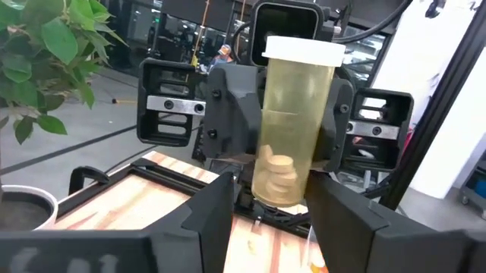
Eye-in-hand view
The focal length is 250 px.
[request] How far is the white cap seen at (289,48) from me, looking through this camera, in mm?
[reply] About 78 mm.
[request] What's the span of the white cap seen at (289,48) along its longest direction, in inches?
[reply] Roughly 1.0 in.
